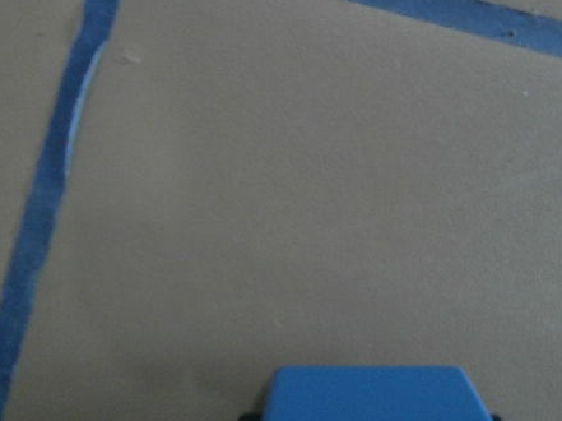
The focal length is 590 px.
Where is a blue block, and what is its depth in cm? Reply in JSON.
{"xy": [312, 398], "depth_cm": 13.2}
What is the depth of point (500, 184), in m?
0.166
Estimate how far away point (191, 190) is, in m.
0.165
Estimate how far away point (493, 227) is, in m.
0.166
